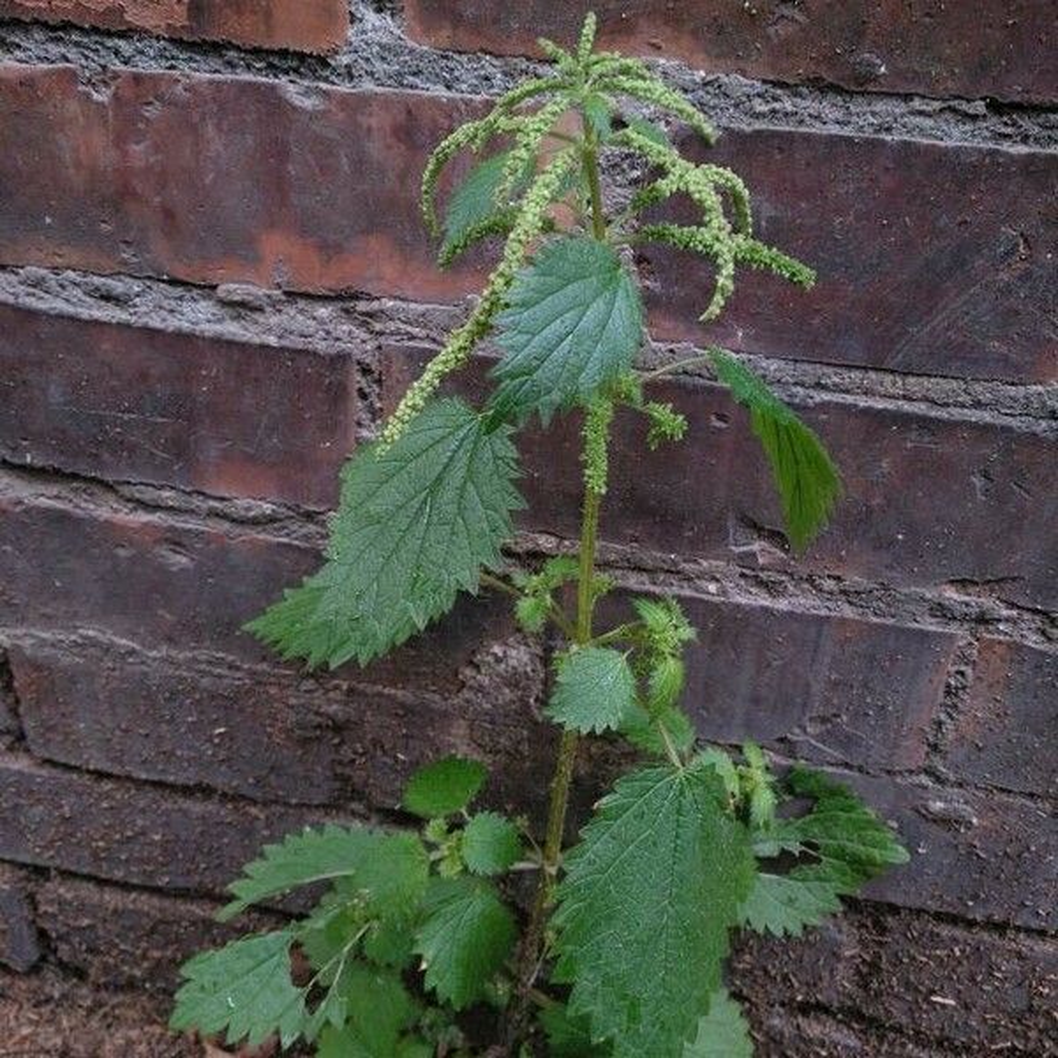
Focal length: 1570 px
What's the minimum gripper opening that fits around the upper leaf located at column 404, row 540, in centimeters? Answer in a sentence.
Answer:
The estimated width of the upper leaf located at column 404, row 540 is 5.8 centimeters.
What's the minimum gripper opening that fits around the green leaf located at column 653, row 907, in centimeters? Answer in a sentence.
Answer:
The estimated width of the green leaf located at column 653, row 907 is 6.3 centimeters.
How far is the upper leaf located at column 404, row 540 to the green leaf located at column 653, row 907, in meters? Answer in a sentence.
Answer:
The actual distance between the upper leaf located at column 404, row 540 and the green leaf located at column 653, row 907 is close to 0.159 meters.
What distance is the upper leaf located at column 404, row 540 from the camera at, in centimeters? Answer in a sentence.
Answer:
Measured from the camera, the upper leaf located at column 404, row 540 is 54.9 centimeters away.
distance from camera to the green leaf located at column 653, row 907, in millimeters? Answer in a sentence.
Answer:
The green leaf located at column 653, row 907 sits 563 millimeters from the camera.
